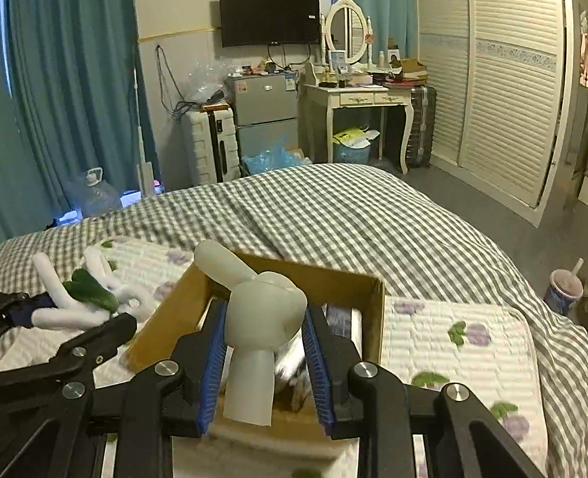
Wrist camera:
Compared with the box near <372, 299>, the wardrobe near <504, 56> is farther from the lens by 116 cm.
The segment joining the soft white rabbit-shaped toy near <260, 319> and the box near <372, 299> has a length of 26 cm.
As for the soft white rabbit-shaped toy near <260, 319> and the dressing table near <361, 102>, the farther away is the dressing table.
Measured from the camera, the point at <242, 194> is 66 cm away.
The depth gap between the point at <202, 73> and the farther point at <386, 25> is 32 cm.
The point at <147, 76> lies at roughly 168 cm from the camera.
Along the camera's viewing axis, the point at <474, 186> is 216 cm out.
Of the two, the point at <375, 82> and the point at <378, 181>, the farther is the point at <375, 82>.
